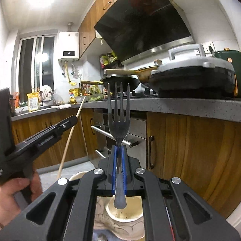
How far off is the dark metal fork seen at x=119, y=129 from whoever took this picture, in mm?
Looks like 122 mm.
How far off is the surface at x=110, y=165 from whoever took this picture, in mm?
Looks like 90 mm.
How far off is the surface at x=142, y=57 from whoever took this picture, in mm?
Looks like 1005 mm.
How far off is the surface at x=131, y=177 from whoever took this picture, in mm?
Looks like 76 mm.
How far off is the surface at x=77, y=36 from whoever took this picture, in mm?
Looks like 1446 mm.
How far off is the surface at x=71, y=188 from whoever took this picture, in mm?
Looks like 64 mm.
